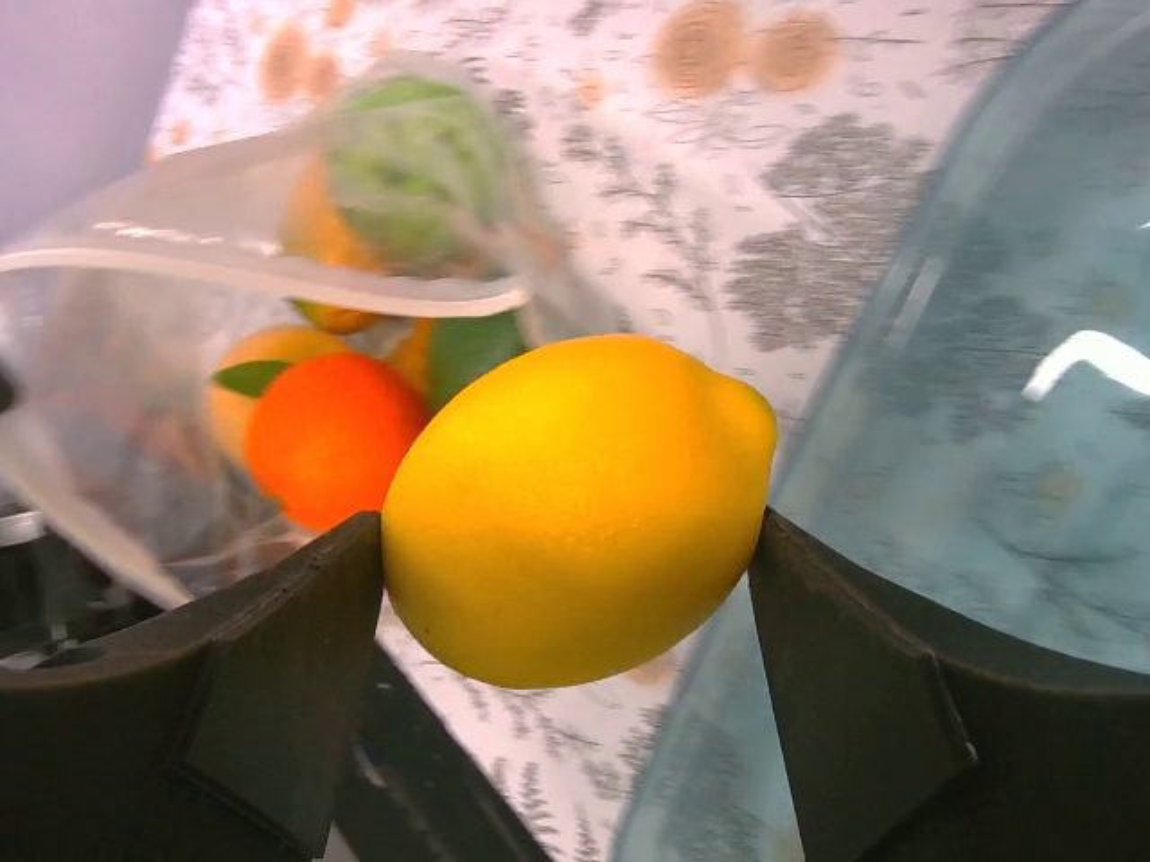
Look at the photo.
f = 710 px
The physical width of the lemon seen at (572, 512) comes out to 6.4 cm.
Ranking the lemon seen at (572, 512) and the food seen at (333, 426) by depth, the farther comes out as the food.
